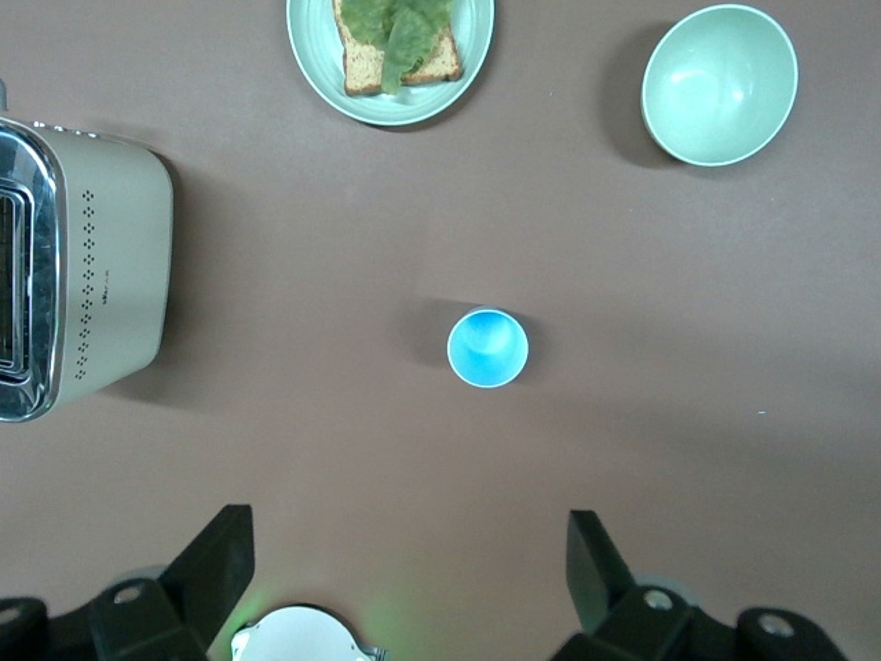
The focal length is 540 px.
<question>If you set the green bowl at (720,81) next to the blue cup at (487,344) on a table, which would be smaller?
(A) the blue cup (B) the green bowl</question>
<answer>(A)</answer>
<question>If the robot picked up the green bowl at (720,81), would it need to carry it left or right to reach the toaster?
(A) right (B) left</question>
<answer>(B)</answer>
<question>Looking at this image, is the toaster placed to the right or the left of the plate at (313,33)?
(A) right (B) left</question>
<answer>(B)</answer>
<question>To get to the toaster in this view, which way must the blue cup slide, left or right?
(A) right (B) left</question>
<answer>(B)</answer>
